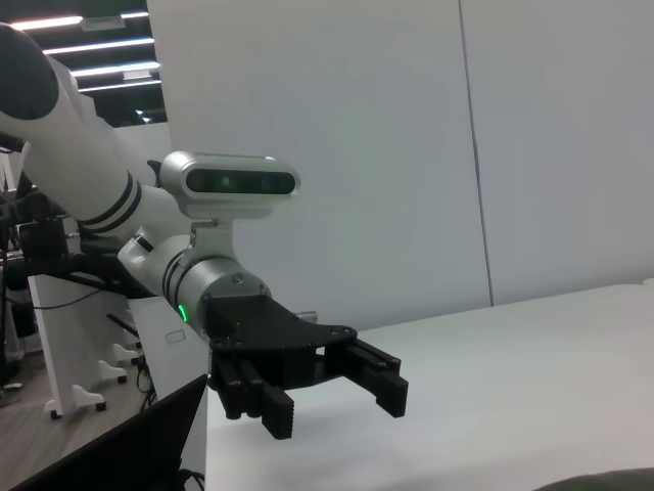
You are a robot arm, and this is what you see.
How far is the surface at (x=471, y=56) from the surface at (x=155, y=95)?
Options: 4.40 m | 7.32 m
4.40 m
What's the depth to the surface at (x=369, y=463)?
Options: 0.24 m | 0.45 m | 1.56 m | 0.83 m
0.45 m
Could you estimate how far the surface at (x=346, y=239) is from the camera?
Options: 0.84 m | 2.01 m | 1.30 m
0.84 m
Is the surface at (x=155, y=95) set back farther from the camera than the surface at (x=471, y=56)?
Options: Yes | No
Yes
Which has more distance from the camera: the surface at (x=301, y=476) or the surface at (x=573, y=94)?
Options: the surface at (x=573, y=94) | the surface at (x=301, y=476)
the surface at (x=573, y=94)
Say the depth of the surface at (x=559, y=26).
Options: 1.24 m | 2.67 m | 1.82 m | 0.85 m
0.85 m
